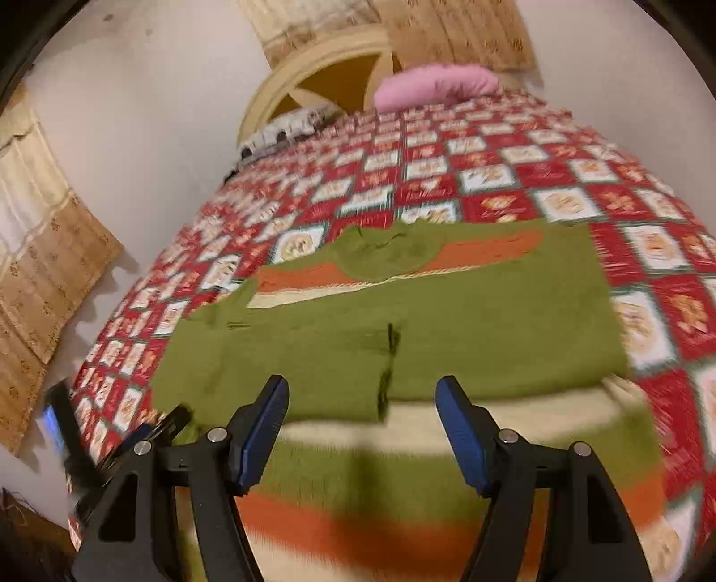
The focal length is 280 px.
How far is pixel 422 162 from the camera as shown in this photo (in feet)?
1.518

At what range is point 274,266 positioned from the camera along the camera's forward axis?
13.97 inches

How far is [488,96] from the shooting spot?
757mm

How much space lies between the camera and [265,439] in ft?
0.255

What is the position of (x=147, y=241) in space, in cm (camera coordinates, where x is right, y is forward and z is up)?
(-146.8, 142.9, 46.2)

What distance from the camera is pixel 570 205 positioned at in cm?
25.1

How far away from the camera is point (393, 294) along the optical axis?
236mm

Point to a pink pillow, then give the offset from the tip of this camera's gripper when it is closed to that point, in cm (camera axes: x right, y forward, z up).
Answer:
(434, 85), offset (28.4, 65.1, 90.9)

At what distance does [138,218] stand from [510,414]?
211.9cm

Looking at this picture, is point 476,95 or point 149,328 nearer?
point 149,328

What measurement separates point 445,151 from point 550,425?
520mm

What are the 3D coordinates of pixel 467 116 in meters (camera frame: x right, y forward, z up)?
(0.315, 0.624, 0.571)

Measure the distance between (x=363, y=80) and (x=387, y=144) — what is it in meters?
1.030

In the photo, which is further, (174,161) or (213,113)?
(174,161)

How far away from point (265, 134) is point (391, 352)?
1.505 meters

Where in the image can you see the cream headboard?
[322,67]

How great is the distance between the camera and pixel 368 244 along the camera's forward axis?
1.047 feet

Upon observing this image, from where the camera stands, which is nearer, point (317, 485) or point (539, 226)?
point (317, 485)

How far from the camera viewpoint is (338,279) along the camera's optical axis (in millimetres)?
297
